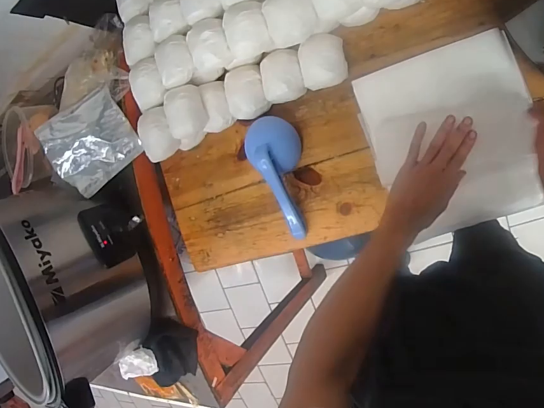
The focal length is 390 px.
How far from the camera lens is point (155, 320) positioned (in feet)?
2.541

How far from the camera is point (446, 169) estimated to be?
51.5 cm

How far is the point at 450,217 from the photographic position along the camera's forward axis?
576 millimetres

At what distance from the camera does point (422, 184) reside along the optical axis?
51.4 cm

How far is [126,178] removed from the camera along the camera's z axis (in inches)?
29.97

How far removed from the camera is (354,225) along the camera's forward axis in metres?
0.637

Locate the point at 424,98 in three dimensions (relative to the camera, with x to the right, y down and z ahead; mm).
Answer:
(231, -166, 559)

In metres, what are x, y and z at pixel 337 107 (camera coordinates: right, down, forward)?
(0.104, -0.159, 0.626)

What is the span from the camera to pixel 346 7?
51.8cm

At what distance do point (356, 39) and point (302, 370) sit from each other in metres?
0.492

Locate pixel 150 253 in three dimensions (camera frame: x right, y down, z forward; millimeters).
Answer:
(-252, 99, 764)

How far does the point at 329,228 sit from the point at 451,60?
0.341 m

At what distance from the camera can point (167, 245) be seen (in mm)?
818

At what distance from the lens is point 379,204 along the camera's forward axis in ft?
2.039
